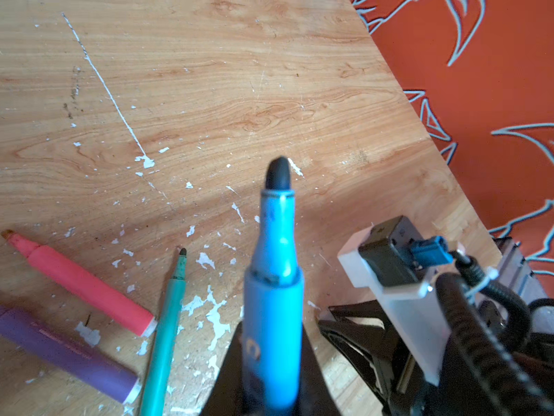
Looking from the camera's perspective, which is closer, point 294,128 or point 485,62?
point 294,128

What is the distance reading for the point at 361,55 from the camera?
486 millimetres

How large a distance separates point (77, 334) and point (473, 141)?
71.7 cm

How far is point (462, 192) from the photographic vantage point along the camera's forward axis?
0.50m

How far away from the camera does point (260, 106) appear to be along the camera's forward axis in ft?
1.03

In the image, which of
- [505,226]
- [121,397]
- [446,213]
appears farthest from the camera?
[505,226]

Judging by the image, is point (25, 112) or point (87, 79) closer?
point (25, 112)

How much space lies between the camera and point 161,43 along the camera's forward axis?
0.27m

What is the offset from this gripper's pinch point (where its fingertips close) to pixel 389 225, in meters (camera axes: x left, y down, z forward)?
(-0.079, -0.038, 0.062)

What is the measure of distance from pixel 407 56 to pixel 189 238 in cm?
64.4

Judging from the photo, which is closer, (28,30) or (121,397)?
(121,397)

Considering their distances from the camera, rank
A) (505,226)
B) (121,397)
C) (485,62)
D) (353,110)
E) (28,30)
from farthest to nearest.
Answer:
1. (505,226)
2. (485,62)
3. (353,110)
4. (28,30)
5. (121,397)

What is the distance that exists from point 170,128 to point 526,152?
64.6cm

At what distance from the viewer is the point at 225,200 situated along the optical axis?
0.25m

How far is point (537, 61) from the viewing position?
429 millimetres

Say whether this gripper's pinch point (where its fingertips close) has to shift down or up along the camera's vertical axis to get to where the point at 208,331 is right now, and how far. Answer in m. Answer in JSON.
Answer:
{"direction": "down", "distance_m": 0.053}

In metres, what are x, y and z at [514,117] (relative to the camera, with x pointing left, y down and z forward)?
(-0.460, -0.165, 0.474)

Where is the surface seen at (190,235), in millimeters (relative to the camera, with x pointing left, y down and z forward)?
(83, 25, 221)

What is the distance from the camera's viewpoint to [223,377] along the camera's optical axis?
0.219ft

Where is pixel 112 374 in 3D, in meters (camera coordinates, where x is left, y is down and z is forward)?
(0.114, 0.107, 0.158)

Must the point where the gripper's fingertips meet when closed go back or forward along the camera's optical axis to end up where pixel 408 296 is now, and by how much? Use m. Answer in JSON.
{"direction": "forward", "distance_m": 0.048}

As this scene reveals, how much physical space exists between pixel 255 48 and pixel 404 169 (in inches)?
12.41

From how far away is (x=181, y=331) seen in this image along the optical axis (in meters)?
0.19

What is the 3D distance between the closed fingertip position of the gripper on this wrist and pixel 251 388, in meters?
0.03

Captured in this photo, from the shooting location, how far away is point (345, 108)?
1.318 feet

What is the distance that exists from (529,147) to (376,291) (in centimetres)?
54.9

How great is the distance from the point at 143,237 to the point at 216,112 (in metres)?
0.16
